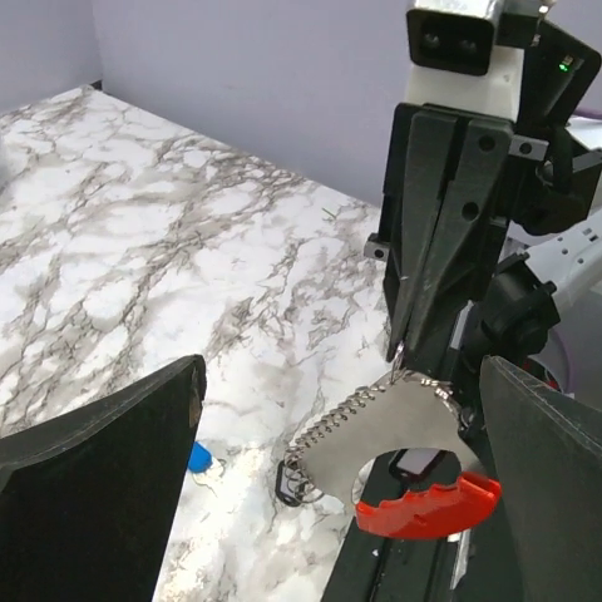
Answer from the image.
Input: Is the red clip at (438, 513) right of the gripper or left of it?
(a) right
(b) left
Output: (a) right
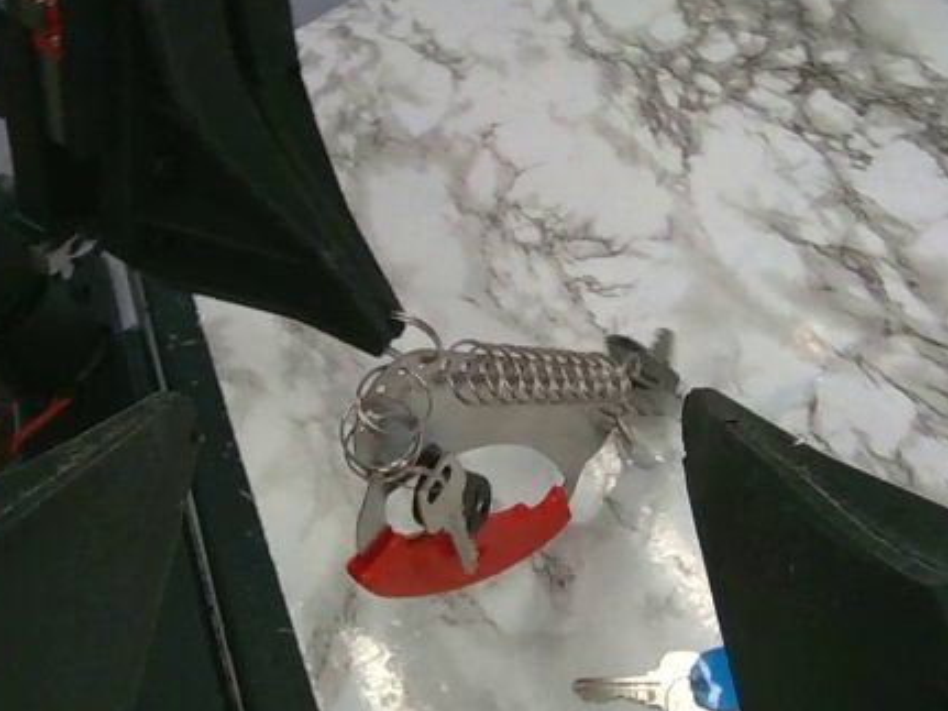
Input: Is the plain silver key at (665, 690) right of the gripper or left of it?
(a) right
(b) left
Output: (a) right
